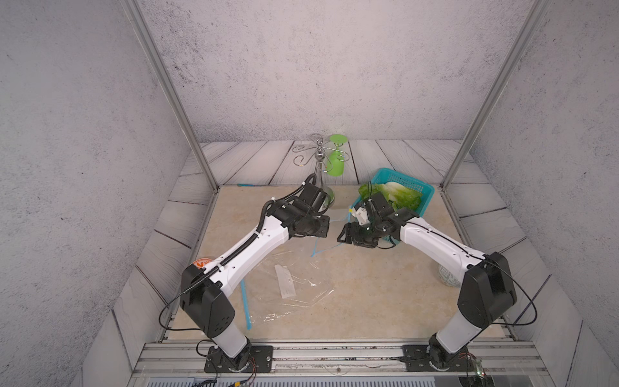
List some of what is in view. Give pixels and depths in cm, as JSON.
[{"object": "green plastic cup", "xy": [335, 162], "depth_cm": 108.3}, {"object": "aluminium rail frame front", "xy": [532, 369], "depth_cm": 72.6}]
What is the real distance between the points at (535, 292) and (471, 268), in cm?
52.0
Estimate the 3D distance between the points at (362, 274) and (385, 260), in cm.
11.3
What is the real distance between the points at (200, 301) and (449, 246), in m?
0.520
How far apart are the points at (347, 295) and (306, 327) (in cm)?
18.0
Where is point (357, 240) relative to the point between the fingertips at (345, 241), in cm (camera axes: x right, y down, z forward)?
2.2, -2.0, -10.6
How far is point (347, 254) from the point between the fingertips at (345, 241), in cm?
14.9
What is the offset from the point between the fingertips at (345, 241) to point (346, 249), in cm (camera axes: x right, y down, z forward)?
1.9, 5.5, 15.0
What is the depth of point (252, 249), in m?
0.483
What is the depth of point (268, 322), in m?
0.822
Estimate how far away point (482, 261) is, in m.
0.472
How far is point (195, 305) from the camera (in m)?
0.466
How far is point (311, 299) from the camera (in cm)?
86.9
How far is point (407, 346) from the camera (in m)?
0.764
